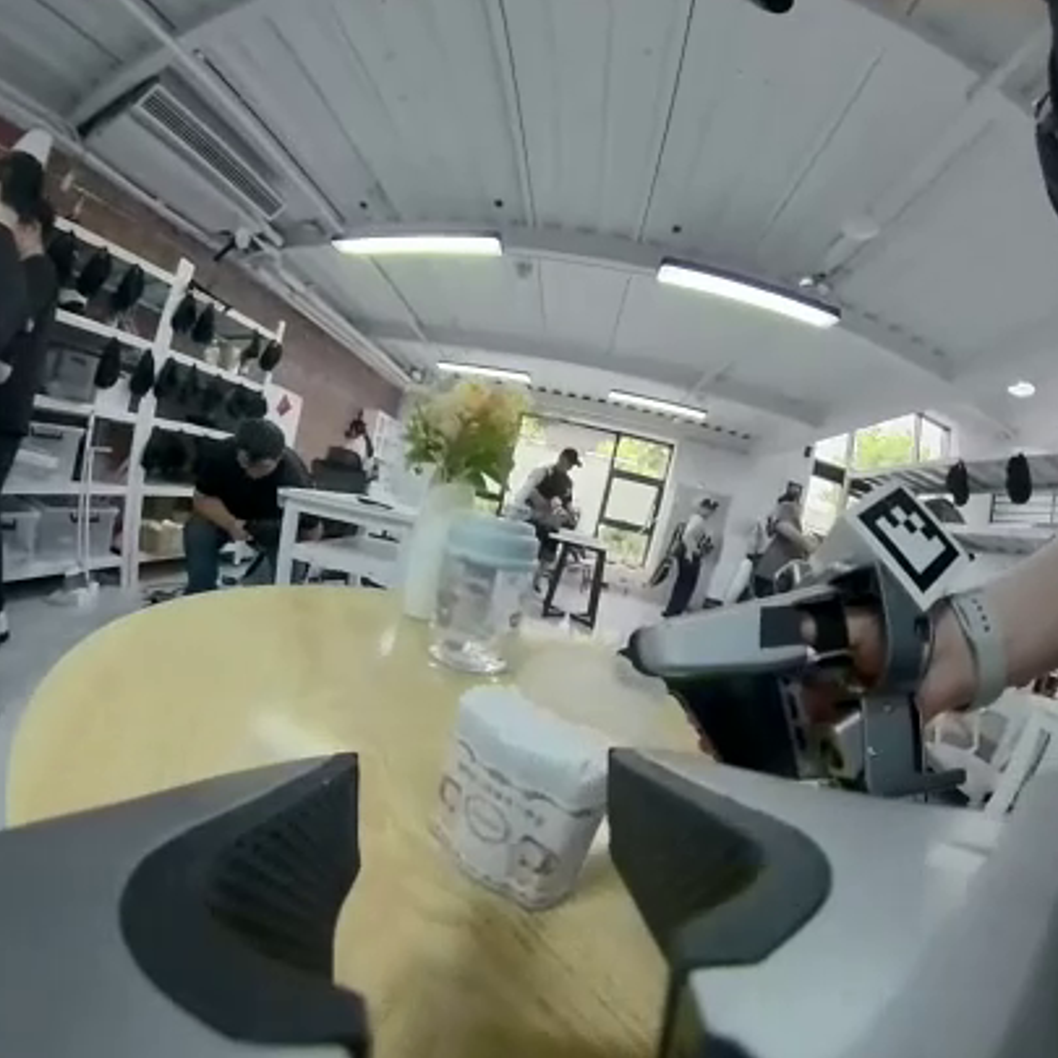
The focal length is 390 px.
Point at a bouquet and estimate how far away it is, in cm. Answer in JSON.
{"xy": [463, 429], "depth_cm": 41.2}
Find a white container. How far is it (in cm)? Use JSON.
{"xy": [497, 829], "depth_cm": 13.3}
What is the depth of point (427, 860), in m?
0.153
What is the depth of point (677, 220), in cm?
185.3
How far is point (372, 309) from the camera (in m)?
4.017
